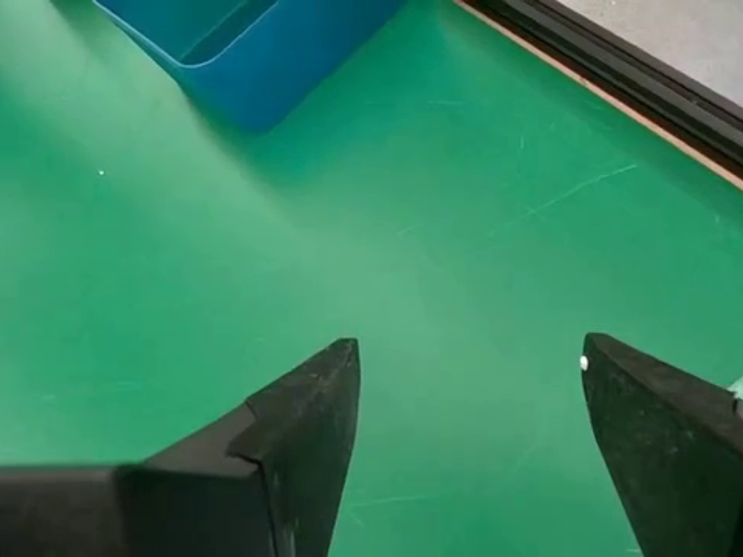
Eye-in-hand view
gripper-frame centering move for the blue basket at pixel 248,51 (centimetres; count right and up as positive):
(-10.3, 7.5)
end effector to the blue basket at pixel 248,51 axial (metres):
0.209
